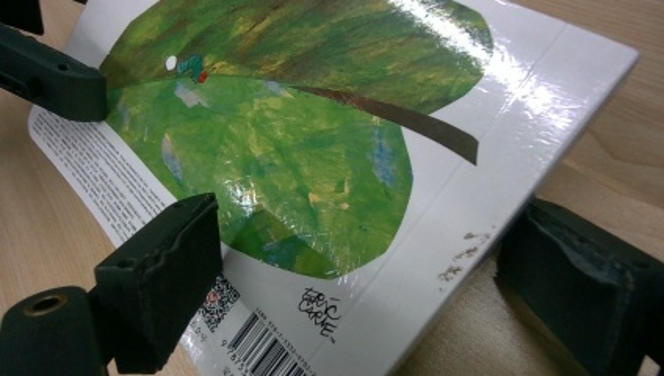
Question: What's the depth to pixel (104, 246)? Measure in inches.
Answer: 6.0 in

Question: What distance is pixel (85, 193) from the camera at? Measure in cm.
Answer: 12.1 cm

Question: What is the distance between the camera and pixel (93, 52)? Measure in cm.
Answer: 13.8 cm

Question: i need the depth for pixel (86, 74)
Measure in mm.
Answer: 117 mm

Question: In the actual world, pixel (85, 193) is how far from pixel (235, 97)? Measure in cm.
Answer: 7.0 cm

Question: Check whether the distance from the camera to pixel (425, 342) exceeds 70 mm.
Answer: Yes

